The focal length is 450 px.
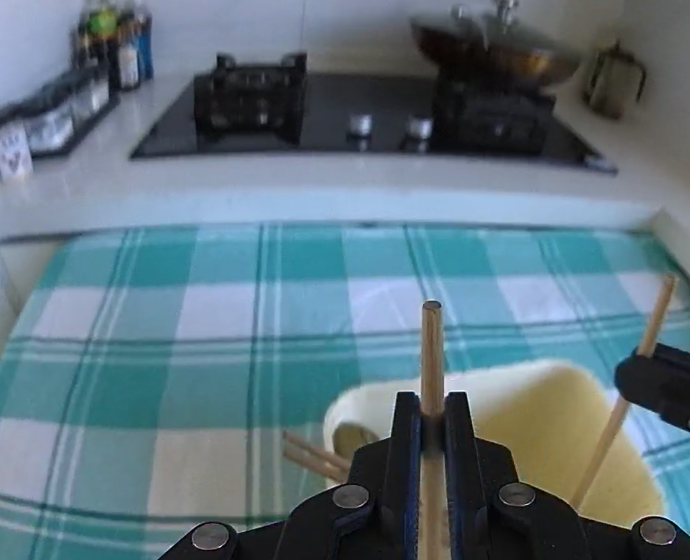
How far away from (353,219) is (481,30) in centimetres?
35.7

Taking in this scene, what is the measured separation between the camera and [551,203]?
21.95 inches

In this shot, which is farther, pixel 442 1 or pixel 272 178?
pixel 442 1

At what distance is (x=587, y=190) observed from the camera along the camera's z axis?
1.888 ft

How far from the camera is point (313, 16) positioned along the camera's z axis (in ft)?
2.936

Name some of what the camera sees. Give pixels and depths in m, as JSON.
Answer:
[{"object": "cream holder", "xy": [504, 392], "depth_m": 0.251}, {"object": "checked counter", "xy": [135, 362], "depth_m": 0.391}]

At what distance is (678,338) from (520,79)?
46.2 centimetres

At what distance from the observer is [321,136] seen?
63.8 cm

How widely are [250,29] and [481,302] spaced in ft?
2.683

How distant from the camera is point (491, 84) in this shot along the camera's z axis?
0.669 m

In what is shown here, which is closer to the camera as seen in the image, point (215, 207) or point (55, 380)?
point (55, 380)

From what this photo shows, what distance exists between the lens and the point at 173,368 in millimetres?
389

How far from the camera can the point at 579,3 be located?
2.809 ft

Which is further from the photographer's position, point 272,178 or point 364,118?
point 364,118

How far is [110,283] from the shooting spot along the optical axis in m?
0.468

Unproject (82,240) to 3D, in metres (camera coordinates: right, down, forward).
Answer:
(-0.344, -0.052, 0.520)

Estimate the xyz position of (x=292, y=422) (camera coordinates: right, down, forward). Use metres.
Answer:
(-0.045, 0.114, 0.354)

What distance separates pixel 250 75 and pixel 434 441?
767 millimetres
